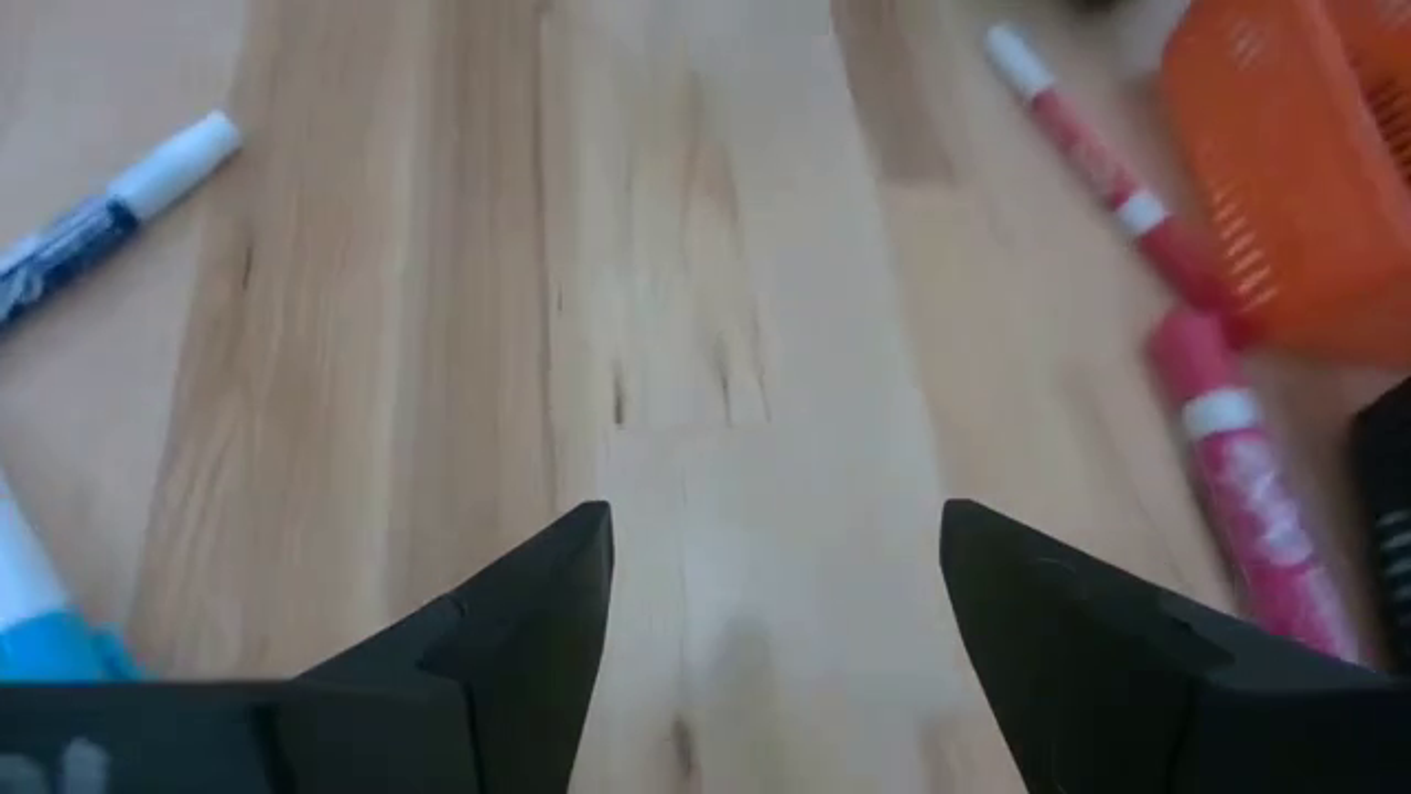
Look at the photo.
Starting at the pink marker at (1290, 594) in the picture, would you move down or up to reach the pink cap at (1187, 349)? up
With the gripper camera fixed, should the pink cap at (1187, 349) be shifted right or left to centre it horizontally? left
